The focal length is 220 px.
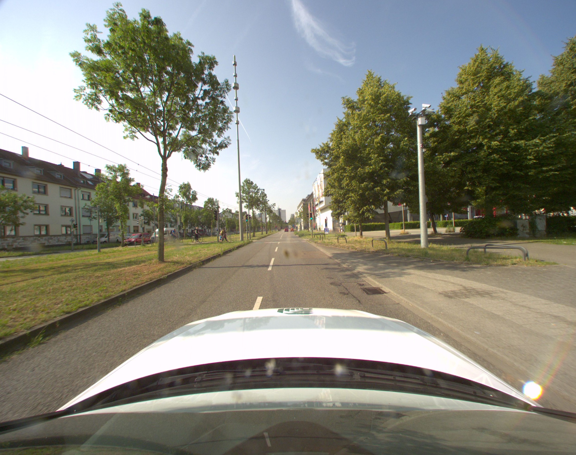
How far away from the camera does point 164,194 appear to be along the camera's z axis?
8.60 meters

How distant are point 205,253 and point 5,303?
7.83 meters

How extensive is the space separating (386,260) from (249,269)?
5.45 meters

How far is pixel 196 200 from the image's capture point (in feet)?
118

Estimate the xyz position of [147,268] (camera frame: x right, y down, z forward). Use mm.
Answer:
(-5057, 1454, 7518)

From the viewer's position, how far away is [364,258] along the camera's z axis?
9490 mm

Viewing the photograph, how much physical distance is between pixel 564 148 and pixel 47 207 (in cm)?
5816

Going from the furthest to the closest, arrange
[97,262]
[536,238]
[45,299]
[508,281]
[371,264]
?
1. [536,238]
2. [97,262]
3. [371,264]
4. [508,281]
5. [45,299]

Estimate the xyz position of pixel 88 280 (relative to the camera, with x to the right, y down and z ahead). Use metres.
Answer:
(-5.87, 1.55, 6.22)

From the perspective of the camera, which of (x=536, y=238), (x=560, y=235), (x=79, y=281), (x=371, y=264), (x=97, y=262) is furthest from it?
(x=560, y=235)

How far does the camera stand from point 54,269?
30.1 ft

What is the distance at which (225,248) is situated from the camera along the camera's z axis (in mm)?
14927

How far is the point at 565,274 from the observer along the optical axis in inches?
210

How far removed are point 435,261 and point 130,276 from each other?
1006cm

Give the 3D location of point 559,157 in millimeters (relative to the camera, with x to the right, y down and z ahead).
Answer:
(15317, -3905, 12362)

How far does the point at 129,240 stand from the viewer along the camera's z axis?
99.6 ft

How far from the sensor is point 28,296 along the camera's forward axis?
15.6 ft

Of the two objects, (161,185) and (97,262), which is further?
(97,262)

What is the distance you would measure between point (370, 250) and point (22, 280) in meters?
13.7

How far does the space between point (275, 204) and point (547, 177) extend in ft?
134

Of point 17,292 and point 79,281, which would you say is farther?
point 79,281

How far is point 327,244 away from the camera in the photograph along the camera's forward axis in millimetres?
16428

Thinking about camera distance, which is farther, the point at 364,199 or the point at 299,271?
the point at 364,199
